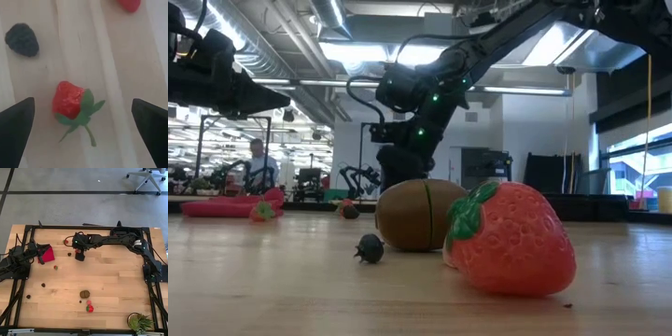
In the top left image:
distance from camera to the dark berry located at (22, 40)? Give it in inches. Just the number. 4.9
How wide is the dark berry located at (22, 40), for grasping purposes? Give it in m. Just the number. 0.029
